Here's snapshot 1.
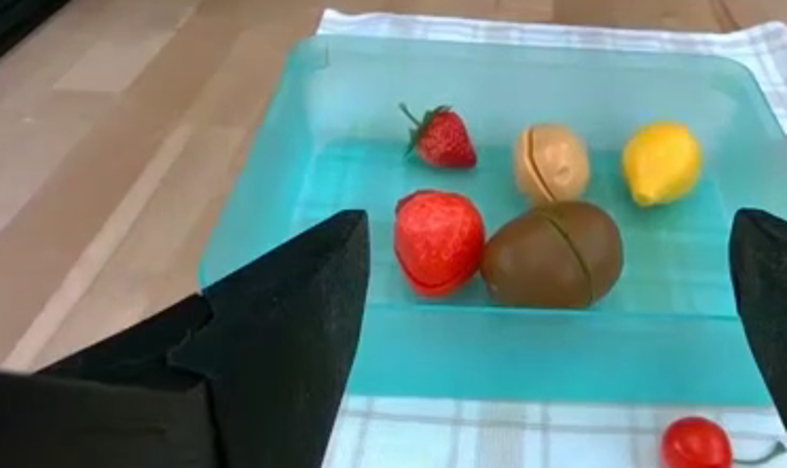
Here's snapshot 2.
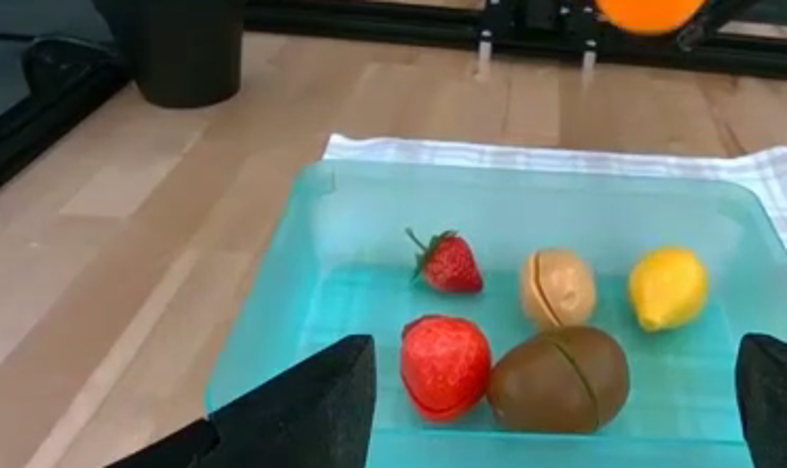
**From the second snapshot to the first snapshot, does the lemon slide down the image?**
no

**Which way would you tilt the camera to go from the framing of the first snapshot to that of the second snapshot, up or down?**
up

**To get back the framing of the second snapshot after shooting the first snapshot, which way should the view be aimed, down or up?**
up

